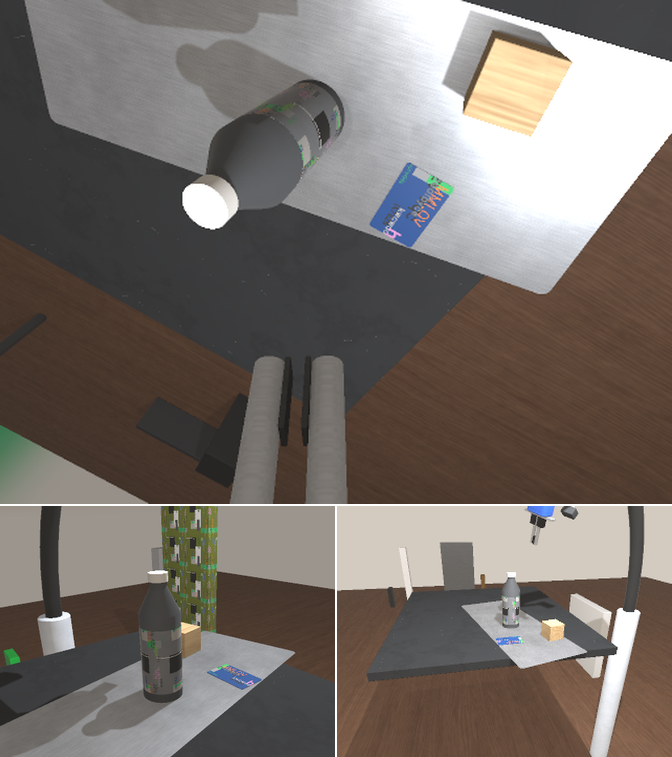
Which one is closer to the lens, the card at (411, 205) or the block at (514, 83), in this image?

the block

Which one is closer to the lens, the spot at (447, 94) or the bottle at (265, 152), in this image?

the bottle at (265, 152)

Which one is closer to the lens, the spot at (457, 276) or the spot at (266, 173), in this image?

the spot at (266, 173)

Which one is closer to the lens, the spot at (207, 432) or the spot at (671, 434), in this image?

the spot at (671, 434)

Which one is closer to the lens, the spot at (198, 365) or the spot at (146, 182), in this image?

the spot at (146, 182)

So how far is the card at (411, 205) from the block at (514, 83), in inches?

6.3 in

